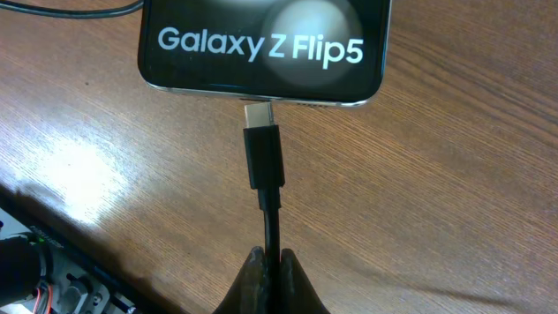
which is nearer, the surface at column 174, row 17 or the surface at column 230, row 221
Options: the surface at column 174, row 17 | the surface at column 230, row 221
the surface at column 174, row 17

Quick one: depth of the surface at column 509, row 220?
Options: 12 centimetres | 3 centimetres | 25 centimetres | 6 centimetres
25 centimetres

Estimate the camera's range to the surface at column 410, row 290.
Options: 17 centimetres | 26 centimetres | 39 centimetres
26 centimetres

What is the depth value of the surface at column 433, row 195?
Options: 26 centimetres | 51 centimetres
26 centimetres

